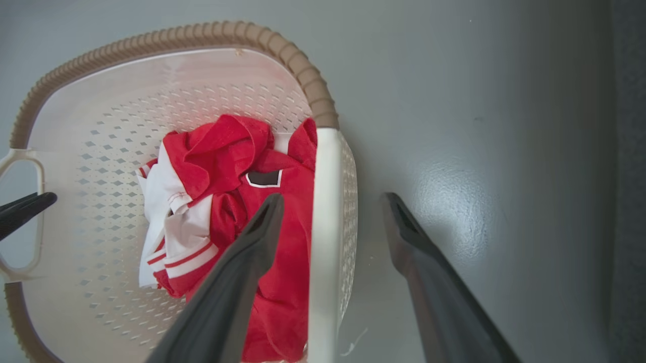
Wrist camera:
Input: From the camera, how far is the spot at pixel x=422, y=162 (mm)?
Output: 229 mm from the camera.
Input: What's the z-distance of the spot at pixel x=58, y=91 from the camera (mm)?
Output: Close to 176 mm.
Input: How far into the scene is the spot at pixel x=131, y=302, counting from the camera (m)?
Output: It's 0.244 m away.
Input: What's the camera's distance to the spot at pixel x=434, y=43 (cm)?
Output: Looks like 21.9 cm.
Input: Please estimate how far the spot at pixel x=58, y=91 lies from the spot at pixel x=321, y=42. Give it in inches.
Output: About 9.0 in, straight-line.
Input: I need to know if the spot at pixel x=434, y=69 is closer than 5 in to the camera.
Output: no
